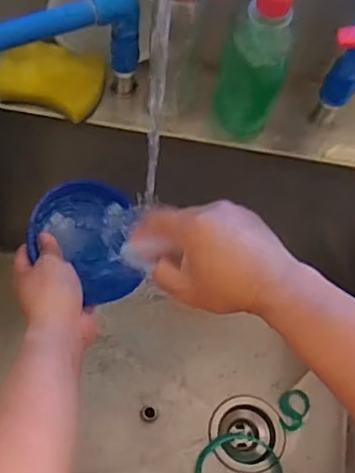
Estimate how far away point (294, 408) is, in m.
0.847
